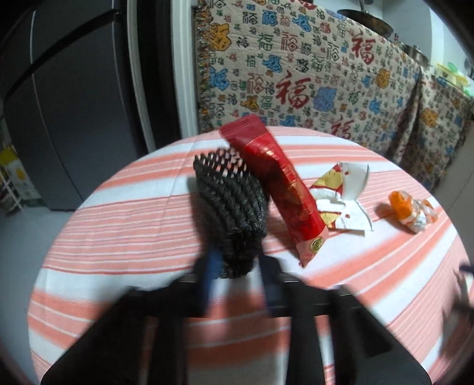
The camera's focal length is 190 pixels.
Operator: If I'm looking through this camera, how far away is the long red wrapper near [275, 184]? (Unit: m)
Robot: 0.131
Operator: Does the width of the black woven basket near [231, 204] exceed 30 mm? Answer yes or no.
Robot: yes
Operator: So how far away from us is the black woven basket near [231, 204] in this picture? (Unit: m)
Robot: 0.119
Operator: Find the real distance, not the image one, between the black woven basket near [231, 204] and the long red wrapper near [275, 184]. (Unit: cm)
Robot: 3.7
